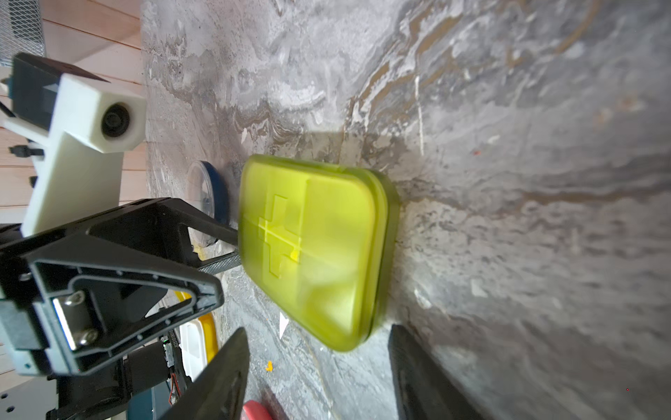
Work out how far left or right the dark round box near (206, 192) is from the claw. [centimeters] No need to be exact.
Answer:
left: 10
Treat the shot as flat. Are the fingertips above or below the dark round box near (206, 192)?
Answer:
below
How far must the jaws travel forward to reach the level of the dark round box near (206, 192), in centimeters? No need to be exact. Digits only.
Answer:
12
